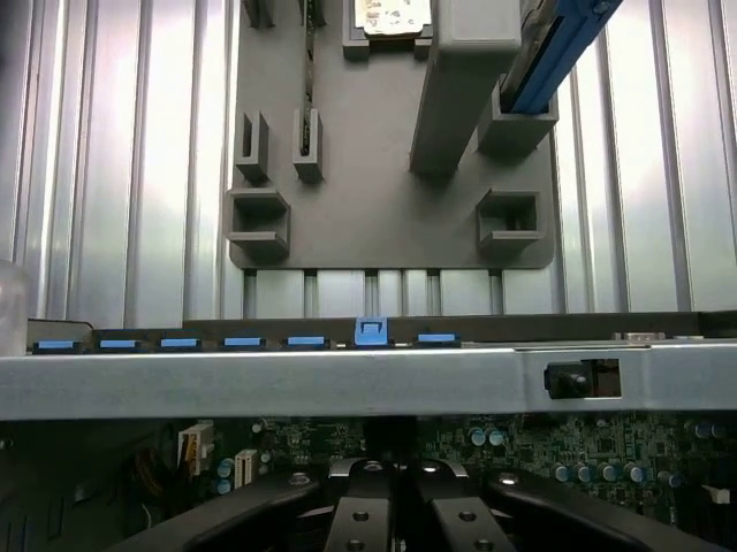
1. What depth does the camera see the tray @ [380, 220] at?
0.293 m
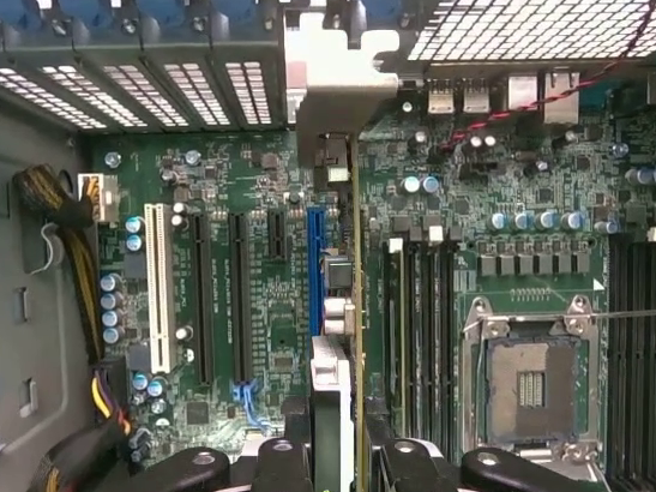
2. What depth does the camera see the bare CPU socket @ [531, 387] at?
0.260 m
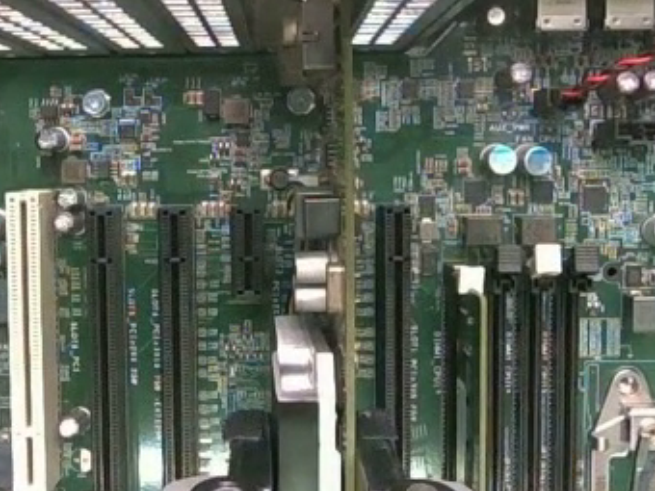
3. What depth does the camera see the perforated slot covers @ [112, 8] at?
0.143 m
